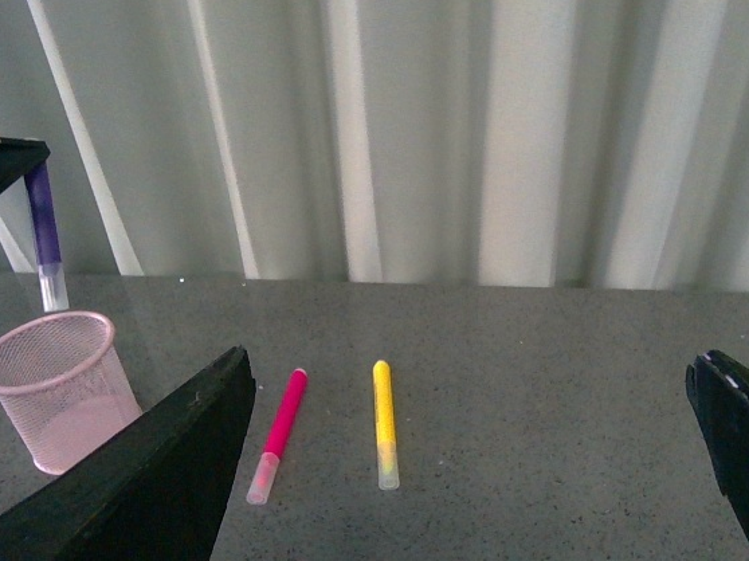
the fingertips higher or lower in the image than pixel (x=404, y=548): higher
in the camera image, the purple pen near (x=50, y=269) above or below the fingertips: above
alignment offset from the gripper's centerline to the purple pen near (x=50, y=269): left 0.267 m, down 0.130 m
